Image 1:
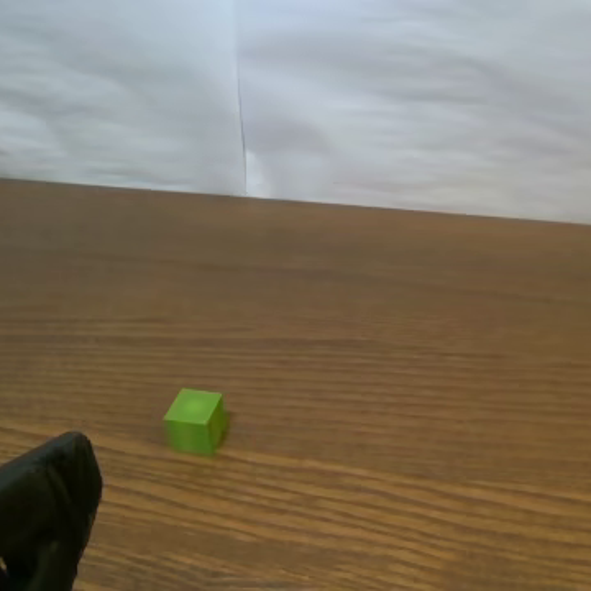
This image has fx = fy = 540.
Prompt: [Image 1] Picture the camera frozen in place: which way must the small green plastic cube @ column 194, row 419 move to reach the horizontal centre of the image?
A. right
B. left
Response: A

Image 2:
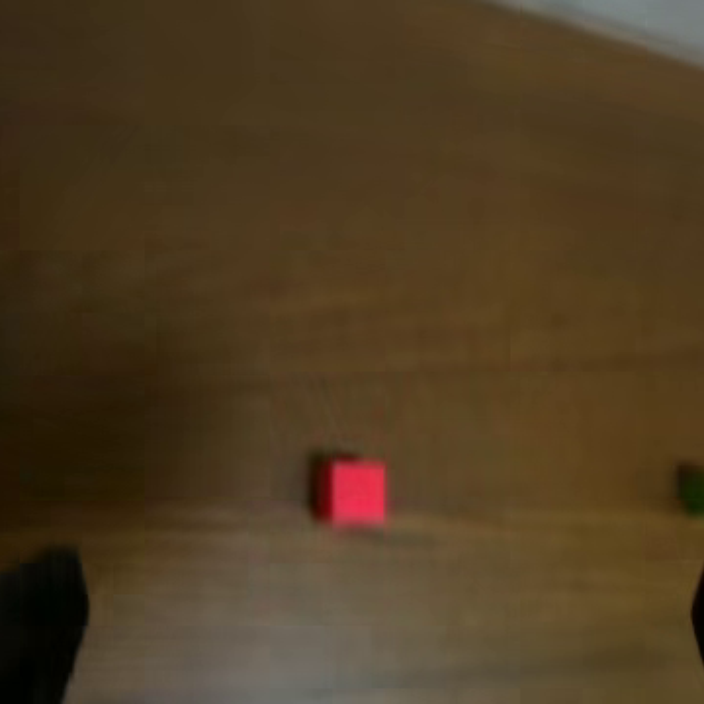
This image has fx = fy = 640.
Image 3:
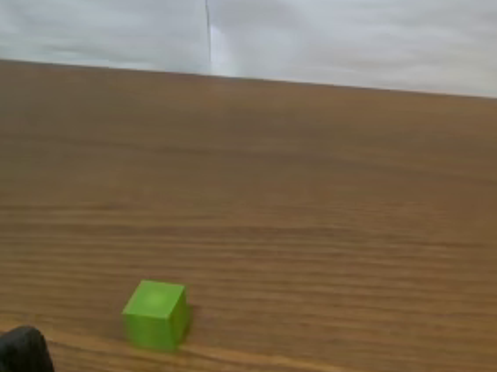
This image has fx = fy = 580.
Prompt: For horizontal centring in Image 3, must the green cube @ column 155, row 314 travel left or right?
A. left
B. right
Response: B

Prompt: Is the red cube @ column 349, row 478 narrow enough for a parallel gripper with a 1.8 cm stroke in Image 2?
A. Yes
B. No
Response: B

